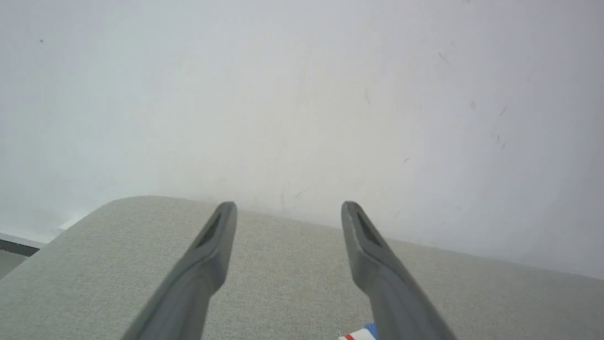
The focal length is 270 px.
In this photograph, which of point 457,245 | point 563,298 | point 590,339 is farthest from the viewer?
point 457,245

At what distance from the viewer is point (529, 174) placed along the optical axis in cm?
56.0

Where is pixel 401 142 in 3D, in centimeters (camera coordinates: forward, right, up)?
(53.7, 19.6, 5.5)

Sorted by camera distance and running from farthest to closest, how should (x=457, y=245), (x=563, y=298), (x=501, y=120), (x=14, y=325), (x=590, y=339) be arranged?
(x=457, y=245), (x=501, y=120), (x=563, y=298), (x=590, y=339), (x=14, y=325)

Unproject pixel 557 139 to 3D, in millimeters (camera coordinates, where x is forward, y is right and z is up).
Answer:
(523, 507, 60)

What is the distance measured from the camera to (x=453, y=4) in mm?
431

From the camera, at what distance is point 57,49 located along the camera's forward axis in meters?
0.482

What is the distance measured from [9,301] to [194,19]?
1.487 feet

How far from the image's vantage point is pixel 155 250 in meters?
0.343

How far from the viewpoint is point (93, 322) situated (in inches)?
9.66

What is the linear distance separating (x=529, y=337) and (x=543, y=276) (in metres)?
0.173

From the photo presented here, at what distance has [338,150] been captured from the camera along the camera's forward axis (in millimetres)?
550

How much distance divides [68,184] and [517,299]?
2.940 ft

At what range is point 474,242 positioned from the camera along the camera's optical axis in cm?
64.2

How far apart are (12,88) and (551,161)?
111.5cm

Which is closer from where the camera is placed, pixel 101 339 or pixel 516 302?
pixel 101 339

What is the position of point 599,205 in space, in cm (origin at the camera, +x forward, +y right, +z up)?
(58.6, 67.4, -8.1)

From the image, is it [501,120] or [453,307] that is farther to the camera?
[501,120]

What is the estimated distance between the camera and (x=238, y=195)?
610mm

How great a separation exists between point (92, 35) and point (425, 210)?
746 millimetres

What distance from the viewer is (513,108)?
0.500 metres

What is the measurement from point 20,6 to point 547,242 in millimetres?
1208

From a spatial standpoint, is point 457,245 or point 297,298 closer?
point 297,298
